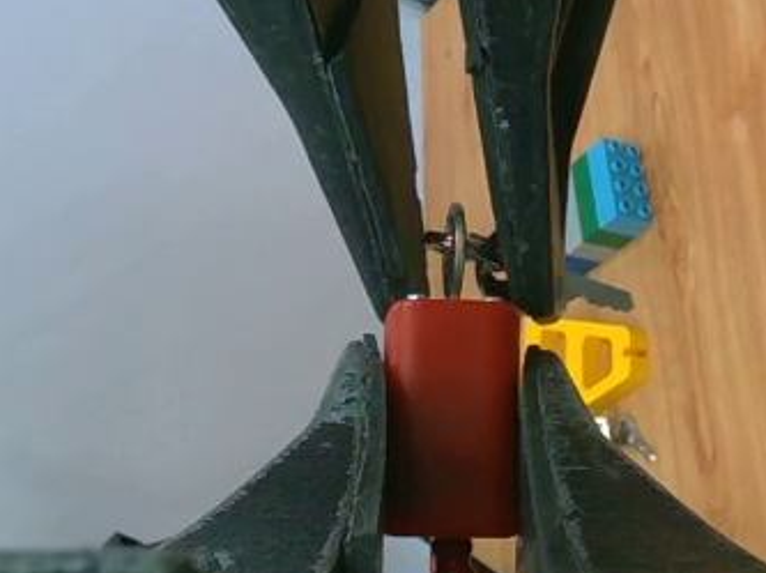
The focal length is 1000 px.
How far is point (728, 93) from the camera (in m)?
0.628
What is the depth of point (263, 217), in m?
0.916
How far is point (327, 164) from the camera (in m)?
0.138
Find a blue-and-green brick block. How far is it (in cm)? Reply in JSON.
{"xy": [608, 215], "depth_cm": 66.3}
